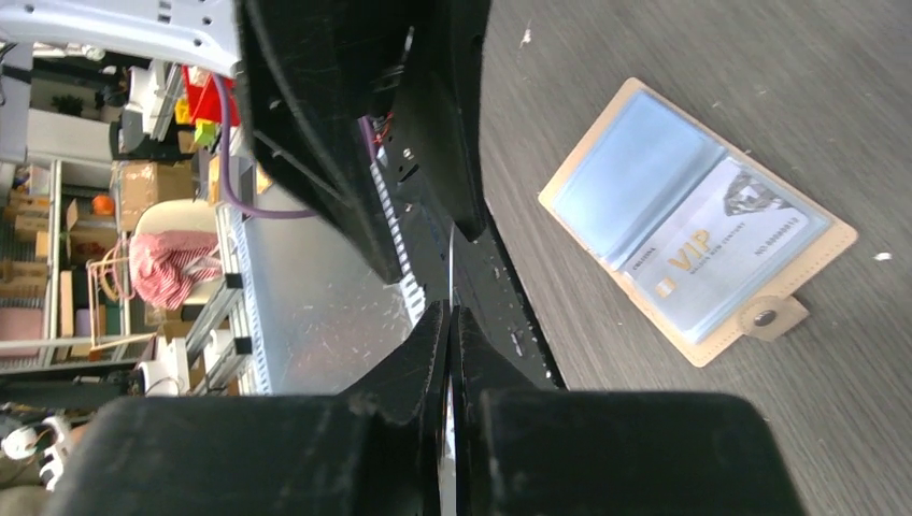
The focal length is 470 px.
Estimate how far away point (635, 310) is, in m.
0.30
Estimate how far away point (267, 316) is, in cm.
70.2
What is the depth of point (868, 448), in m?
0.21
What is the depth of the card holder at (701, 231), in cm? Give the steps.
Actual size ≈ 17.1 cm
Edge pixels: (571, 152), (802, 317)
Apparent size = √((802 - 571)² + (317 - 152)²) = 284 px
Distance = focal length × actual size / apparent size = 470 × 17.1 / 284 = 28.3 cm
